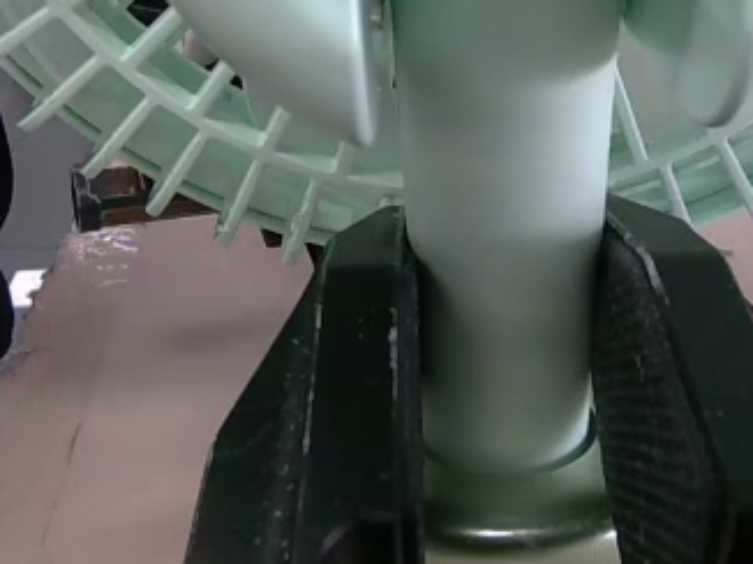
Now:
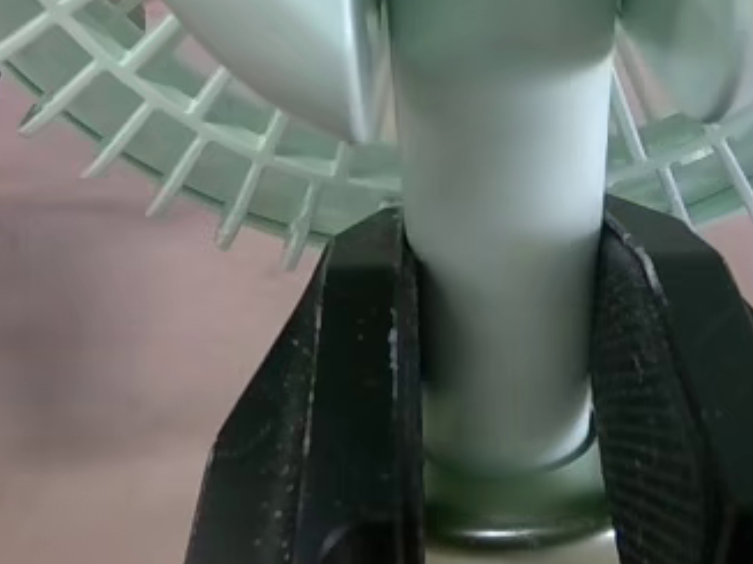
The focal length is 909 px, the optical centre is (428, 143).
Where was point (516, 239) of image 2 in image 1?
moved
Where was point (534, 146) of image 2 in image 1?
moved
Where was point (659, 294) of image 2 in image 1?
on the gripper
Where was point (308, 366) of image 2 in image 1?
on the gripper
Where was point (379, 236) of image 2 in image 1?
on the gripper
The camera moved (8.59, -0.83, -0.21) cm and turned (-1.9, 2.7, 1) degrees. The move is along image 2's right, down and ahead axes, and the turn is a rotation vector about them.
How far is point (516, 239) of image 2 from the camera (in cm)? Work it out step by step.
In image 1: it moved, so can't triangulate
Depth ≈ 7.7 cm
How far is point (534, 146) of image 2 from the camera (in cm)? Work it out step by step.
In image 1: it moved, so can't triangulate
Depth ≈ 7.3 cm
